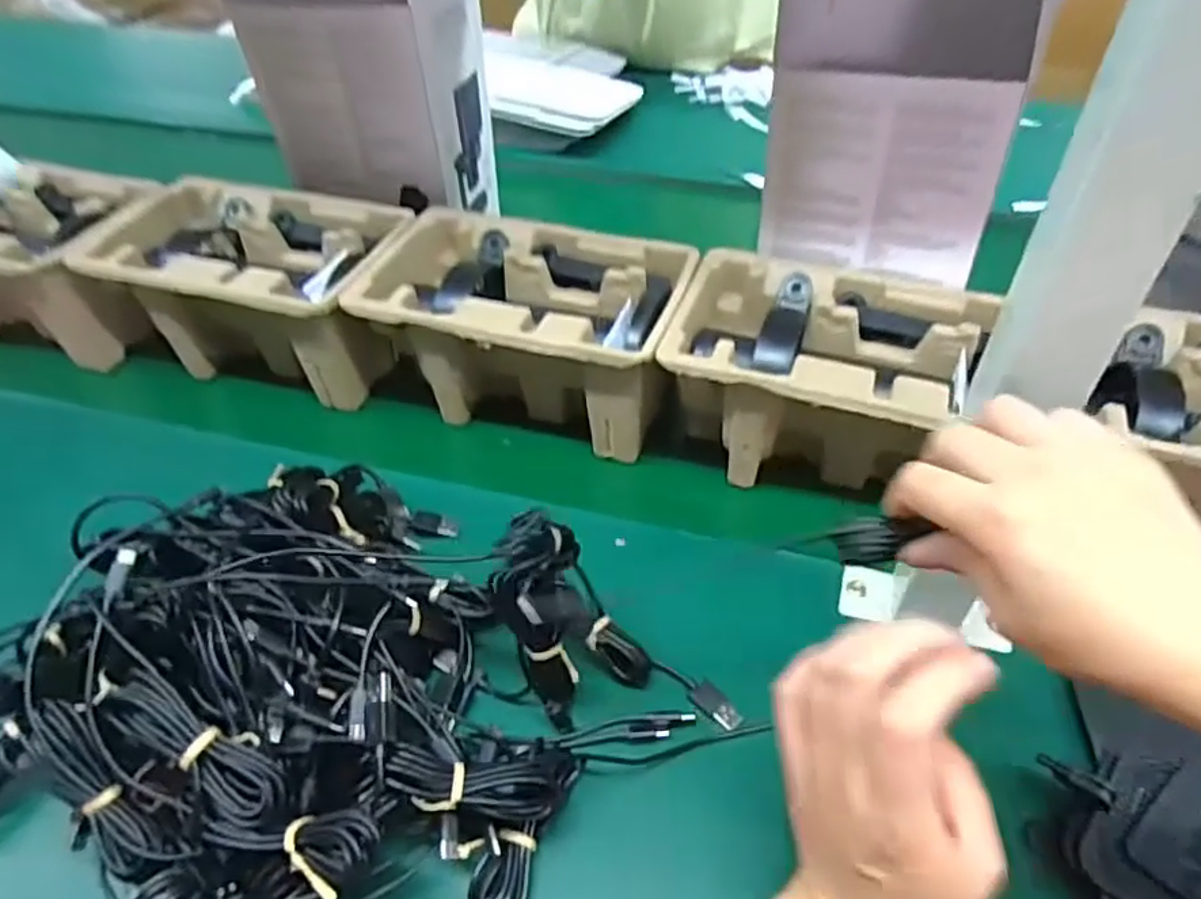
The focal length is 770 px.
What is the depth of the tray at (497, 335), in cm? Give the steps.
Edge pixels: (338, 302), (664, 374)
True size ≈ 25.5 cm
Size in pixels = √((664 − 338)² + (374 − 302)²) = 334 px
Depth = focal length × true size / size in pixels = 770 × 25.5 / 334 = 58.8 cm
